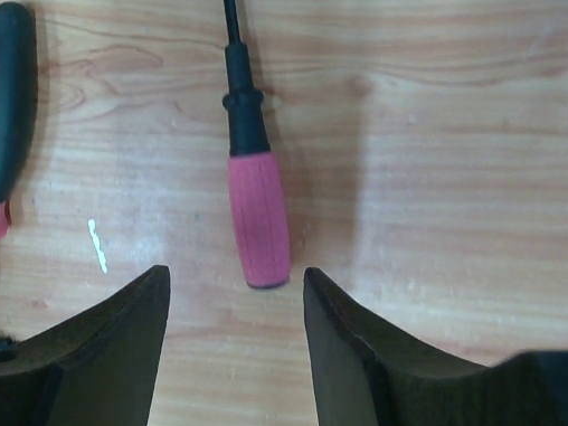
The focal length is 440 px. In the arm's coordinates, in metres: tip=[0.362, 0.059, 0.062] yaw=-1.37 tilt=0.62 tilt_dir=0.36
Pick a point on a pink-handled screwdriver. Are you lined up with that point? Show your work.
Pink-handled screwdriver: at (258, 213)
Spot straight below the gripper: (245, 253)
Gap right in the image ≈ 0.005 m
Gap up in the image ≈ 0.016 m
Image right, in the arm's axes = (cos(yaw), sin(yaw)) = (cos(-1.37), sin(-1.37)) = (0.199, -0.980)
Image up, in the arm's axes = (-sin(yaw), cos(yaw)) = (0.980, 0.199)
Move = gap right * image right + gap up * image up = 0.005 * (0.199, -0.980) + 0.016 * (0.980, 0.199) = (0.017, -0.002) m
New position = tip + move = (0.362, 0.059) + (0.017, -0.002) = (0.379, 0.057) m
Distance to move = sqrt(0.017^2 + (-0.002)^2) = 0.017 m
Lined up (within 0.02 m)? 0.017 < 0.02, so yes
